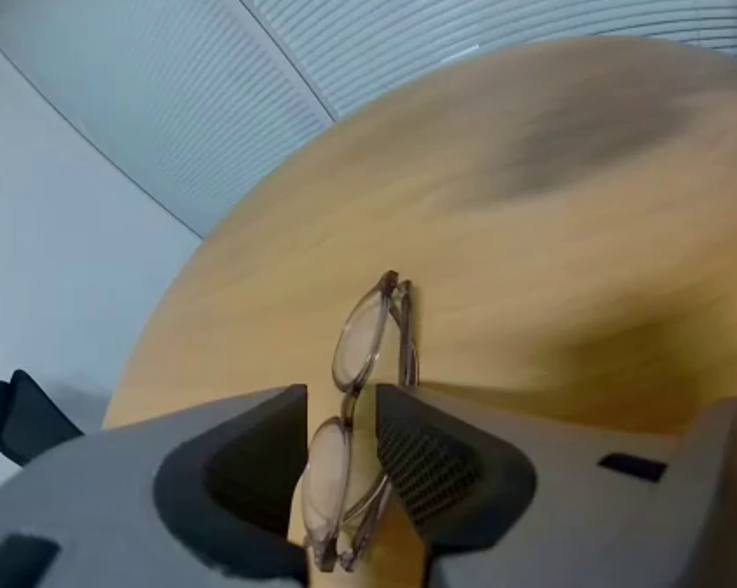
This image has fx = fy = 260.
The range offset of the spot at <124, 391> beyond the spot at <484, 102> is 0.076 m.
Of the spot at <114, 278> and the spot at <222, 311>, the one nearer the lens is the spot at <222, 311>.
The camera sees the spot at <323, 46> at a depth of 0.421 m.
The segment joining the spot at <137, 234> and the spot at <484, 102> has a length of 1.521 m.
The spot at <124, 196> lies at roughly 0.922 m from the camera.
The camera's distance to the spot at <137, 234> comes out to 1.018 m.
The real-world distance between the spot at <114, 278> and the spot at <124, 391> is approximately 1.158 m.
